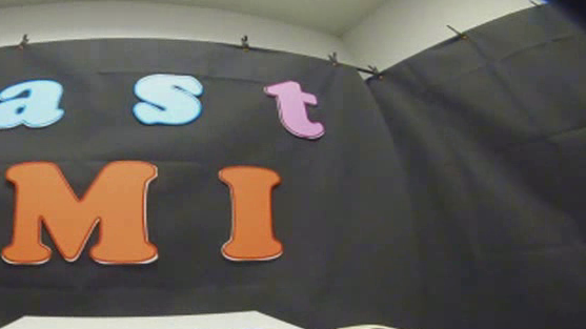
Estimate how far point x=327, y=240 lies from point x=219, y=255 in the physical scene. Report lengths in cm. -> It comes to 25.0 cm.
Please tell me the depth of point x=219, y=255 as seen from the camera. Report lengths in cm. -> About 63.5 cm from the camera.
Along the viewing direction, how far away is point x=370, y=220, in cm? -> It's 79.2 cm away.
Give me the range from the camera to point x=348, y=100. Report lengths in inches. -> It's about 35.3 in away.
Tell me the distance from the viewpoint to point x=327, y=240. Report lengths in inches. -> Roughly 29.1 in.
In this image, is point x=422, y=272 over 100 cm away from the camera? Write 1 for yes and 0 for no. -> 0
